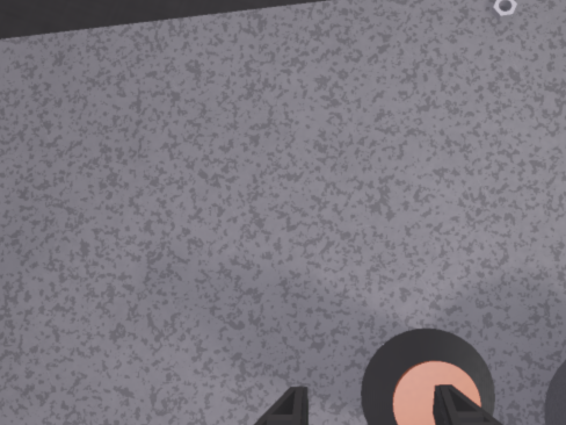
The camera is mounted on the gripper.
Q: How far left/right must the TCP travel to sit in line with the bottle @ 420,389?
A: 2.0cm to the right.
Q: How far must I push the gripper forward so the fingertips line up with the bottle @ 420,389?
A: 3.6cm.
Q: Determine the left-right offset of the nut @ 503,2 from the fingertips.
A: 10.1cm to the right.
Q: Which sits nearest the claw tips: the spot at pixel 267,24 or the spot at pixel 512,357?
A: The spot at pixel 512,357.
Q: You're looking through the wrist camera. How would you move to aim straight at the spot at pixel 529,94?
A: 11.5cm to the right, 3.8cm up.
